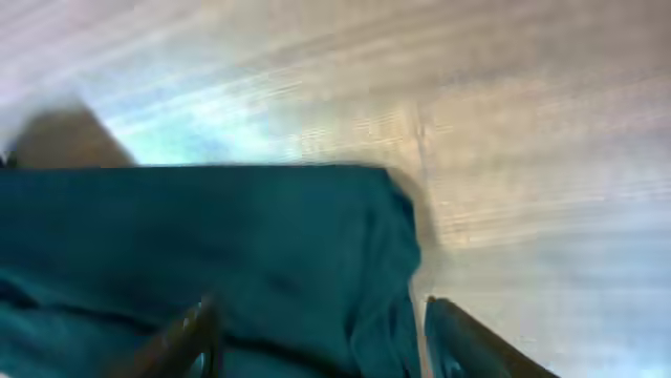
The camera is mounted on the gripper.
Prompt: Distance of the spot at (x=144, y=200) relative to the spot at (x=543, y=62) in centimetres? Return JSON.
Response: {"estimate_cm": 31.2}

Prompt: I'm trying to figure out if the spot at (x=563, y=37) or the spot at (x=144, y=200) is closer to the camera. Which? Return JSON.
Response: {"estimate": "spot at (x=563, y=37)"}

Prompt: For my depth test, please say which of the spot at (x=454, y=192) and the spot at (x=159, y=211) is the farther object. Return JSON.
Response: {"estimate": "spot at (x=159, y=211)"}

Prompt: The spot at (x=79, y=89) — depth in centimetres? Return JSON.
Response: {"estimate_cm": 32.4}

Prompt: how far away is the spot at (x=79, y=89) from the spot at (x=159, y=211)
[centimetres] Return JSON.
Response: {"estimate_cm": 15.6}

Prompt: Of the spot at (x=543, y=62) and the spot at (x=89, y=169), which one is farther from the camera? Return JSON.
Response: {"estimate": "spot at (x=89, y=169)"}

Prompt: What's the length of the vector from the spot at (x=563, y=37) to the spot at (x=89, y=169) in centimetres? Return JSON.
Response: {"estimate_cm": 37.9}

